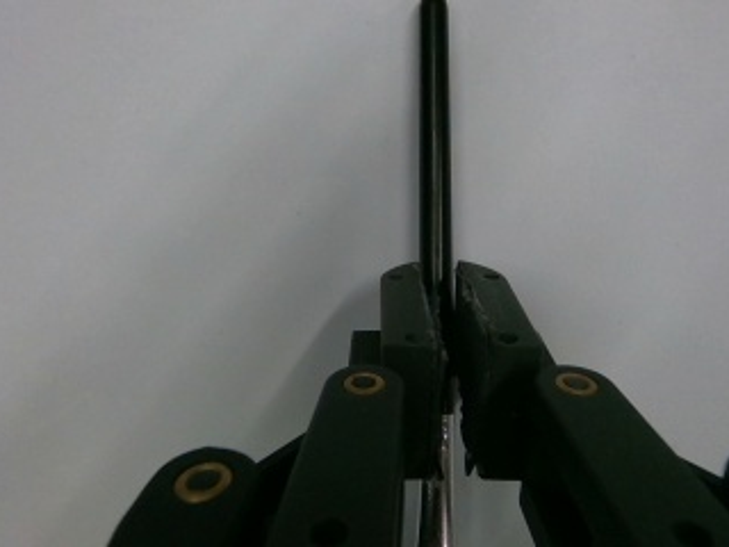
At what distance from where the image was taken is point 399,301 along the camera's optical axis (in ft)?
0.283

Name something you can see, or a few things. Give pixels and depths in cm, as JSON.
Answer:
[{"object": "thin black rod", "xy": [433, 137], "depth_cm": 11.6}]

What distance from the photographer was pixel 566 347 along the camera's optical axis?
0.109 meters

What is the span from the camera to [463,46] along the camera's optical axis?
124mm

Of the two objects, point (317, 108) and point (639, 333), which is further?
point (317, 108)

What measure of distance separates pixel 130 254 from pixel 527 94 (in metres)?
0.107

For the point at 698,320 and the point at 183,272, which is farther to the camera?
the point at 183,272

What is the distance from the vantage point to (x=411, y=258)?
107 mm

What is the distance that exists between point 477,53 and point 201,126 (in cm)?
7.3

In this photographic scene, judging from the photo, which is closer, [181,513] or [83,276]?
[181,513]

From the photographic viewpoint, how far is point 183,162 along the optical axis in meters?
0.131

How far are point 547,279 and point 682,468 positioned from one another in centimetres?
6.2

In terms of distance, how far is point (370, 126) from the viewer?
12.5 centimetres

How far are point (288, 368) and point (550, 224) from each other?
70 millimetres

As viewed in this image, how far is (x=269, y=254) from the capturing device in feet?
0.403

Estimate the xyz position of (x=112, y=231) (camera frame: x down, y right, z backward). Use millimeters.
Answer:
(-11, -64, -130)

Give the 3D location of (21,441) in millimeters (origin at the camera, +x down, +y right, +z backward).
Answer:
(40, -83, -124)

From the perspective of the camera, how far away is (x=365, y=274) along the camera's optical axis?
0.118 m
